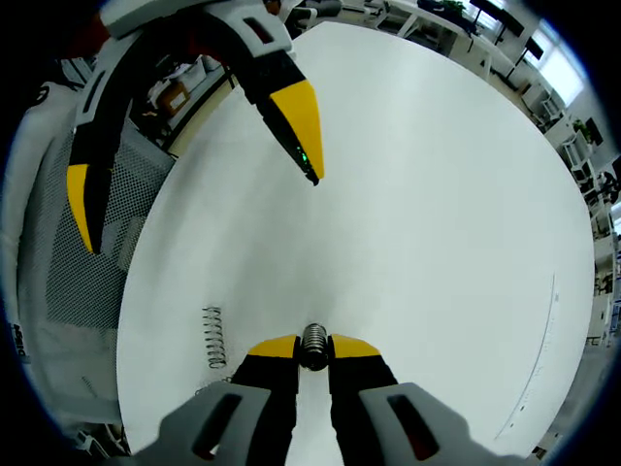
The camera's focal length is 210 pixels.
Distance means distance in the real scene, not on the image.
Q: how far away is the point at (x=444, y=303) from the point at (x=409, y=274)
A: 5 centimetres
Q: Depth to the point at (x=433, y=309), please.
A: 15 centimetres
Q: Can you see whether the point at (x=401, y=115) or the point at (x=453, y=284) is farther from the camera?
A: the point at (x=401, y=115)
